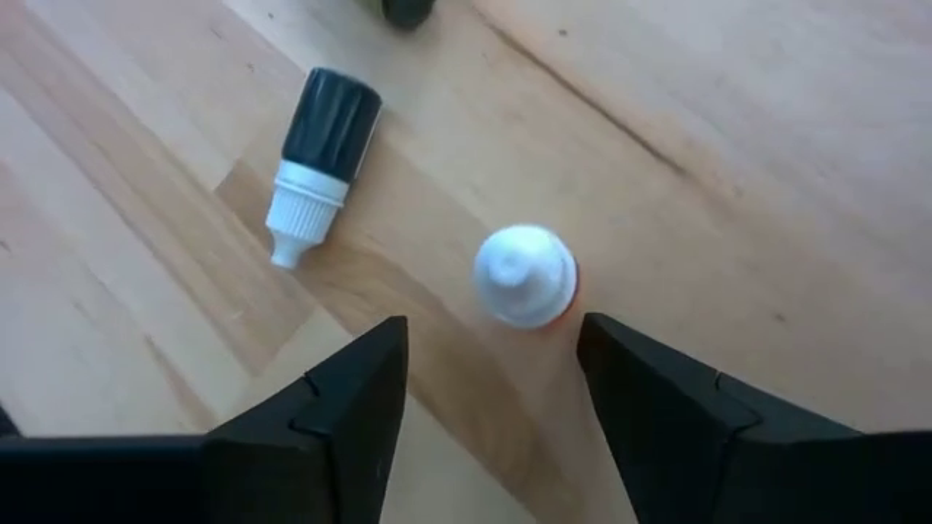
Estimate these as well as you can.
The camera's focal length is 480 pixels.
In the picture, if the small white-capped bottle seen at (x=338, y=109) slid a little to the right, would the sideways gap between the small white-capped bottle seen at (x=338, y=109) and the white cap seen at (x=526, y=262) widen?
No.
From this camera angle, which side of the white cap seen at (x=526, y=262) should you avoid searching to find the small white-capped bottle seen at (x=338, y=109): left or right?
Right.
